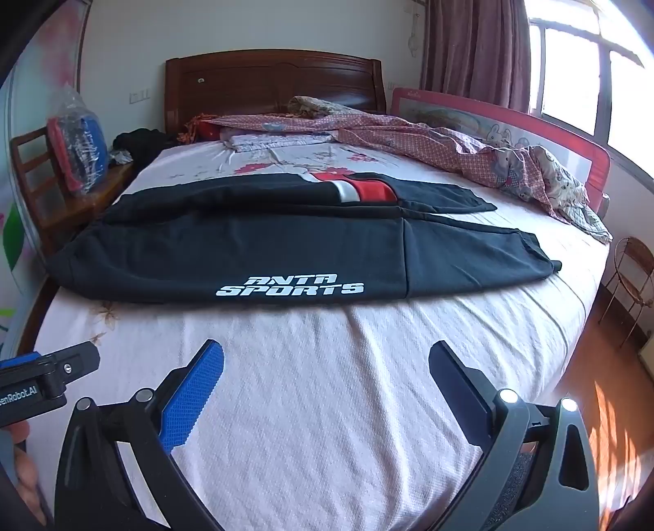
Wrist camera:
<question>Which sits further from the lens, pixel 202,252 or pixel 394,137?
[1] pixel 394,137
[2] pixel 202,252</question>
<answer>1</answer>
<question>Estimate the camera's range to pixel 444,368.
[1] 3.7 cm
[2] 5.8 cm
[3] 14.0 cm
[4] 9.0 cm</question>
<answer>4</answer>
<question>I want to know how far pixel 370,445 is from the camera.
[1] 14.3 cm
[2] 7.4 cm
[3] 3.8 cm</question>
<answer>1</answer>
<question>I'm checking: pixel 505,376 further than 9 cm from the camera?
[1] Yes
[2] No</question>
<answer>1</answer>
<question>Distance of pixel 349,96 from camera < 80 cm?
[1] No
[2] Yes</question>
<answer>1</answer>
<question>Please report the distance between the lens and pixel 191,335.
[1] 20.1 cm
[2] 11.0 cm</question>
<answer>1</answer>
